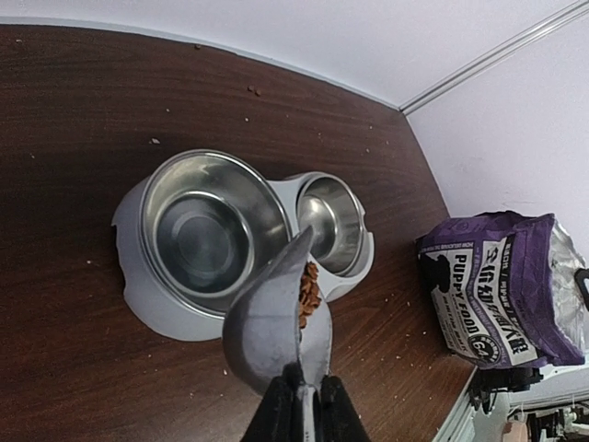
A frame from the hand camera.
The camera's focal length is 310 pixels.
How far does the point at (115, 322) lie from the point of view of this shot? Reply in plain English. Seen from the camera, the point at (115, 322) lies at a depth of 20.8 centimeters.
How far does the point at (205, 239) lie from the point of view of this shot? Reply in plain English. Seen from the camera, the point at (205, 239) lies at a depth of 26.5 centimeters.
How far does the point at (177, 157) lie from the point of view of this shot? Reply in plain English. Seen from the camera, the point at (177, 157) lies at a depth of 22.3 centimeters.
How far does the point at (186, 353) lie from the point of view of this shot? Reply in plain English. Seen from the camera, the point at (186, 353) lies at a depth of 23.9 centimeters.
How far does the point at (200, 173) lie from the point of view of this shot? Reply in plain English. Seen from the camera, the point at (200, 173) lies at a depth of 25.1 centimeters.
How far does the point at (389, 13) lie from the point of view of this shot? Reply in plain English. Seen from the camera, the point at (389, 13) lies at a depth of 46.4 centimeters.
